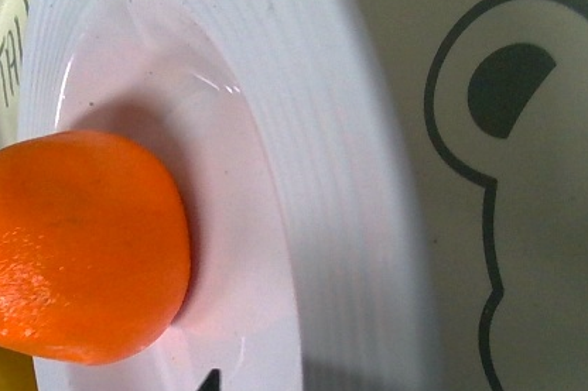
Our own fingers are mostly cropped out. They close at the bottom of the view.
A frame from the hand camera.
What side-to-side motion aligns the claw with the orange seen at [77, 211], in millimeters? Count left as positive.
+47
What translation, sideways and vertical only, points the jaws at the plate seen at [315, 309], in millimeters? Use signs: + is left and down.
[-5, -25]
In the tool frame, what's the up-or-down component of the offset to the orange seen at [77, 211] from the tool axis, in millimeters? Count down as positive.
-5
